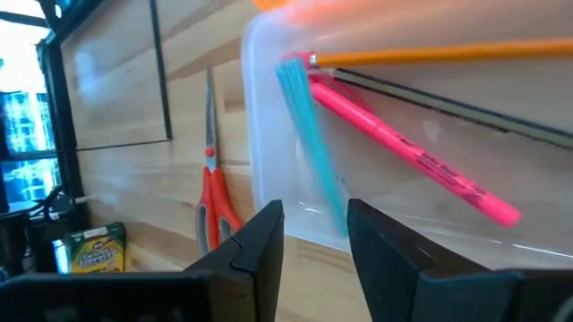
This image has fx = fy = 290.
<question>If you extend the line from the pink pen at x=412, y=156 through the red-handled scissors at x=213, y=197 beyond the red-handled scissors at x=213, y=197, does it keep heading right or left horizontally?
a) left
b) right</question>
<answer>a</answer>
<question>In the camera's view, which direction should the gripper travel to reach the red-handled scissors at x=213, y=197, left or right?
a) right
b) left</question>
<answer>b</answer>
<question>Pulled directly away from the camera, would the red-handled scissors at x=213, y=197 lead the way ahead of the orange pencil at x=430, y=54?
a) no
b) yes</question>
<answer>b</answer>
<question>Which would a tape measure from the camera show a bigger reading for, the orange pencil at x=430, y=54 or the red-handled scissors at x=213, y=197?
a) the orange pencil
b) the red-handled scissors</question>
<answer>b</answer>
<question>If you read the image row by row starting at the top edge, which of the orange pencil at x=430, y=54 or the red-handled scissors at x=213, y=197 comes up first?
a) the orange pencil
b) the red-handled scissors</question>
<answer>a</answer>
